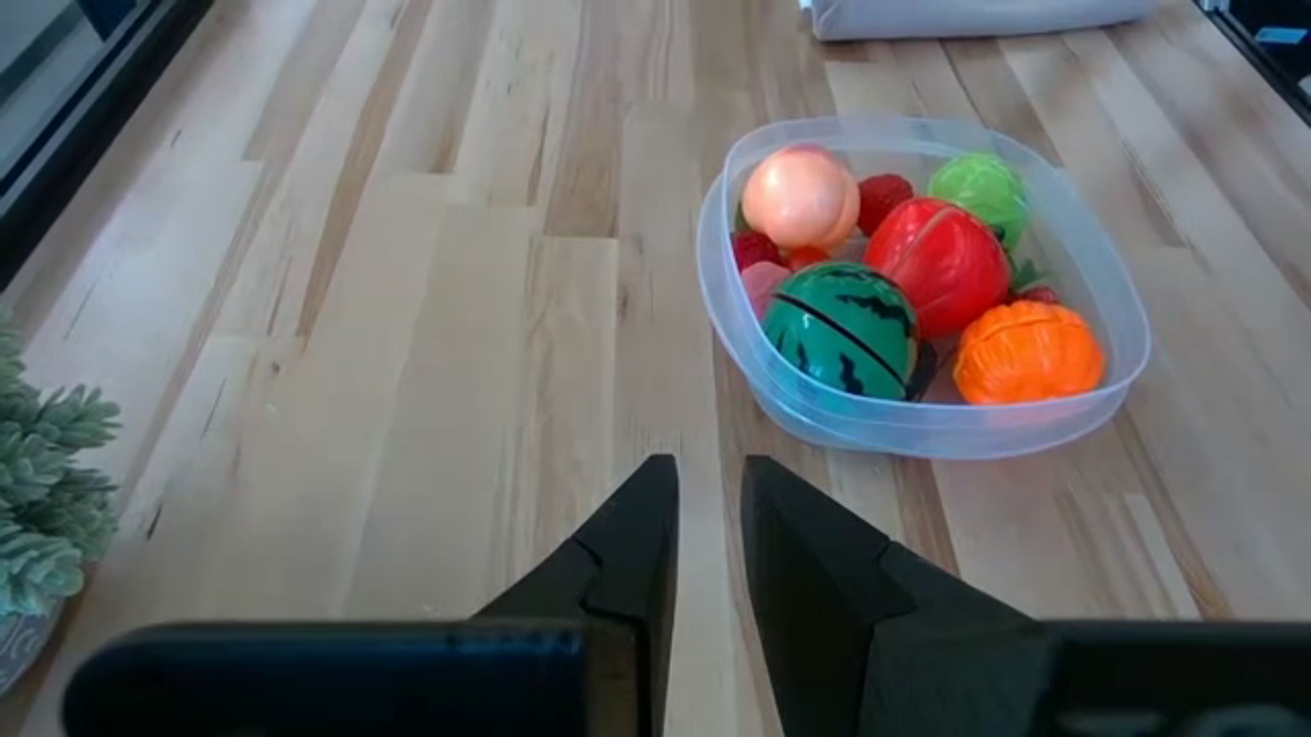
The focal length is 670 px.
**Identify the small red berry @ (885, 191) and give its position relative to the camera as x, y, z in meters, using the axes x forward, y left, z up.**
0.314, -0.107, 0.087

